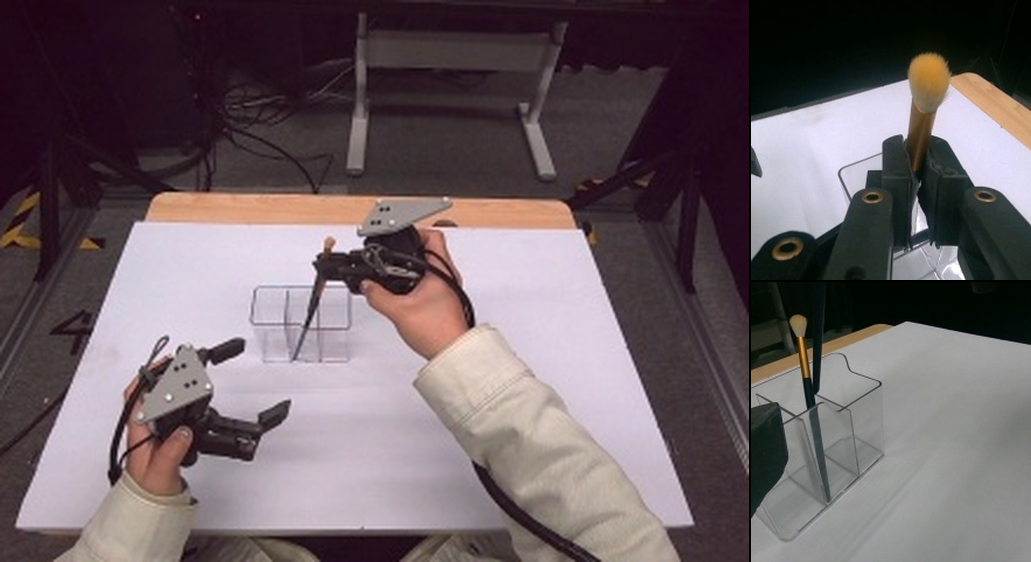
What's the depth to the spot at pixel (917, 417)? 32.9 cm
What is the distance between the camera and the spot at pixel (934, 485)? 24.1 cm
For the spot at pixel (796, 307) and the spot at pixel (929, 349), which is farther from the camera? the spot at pixel (796, 307)
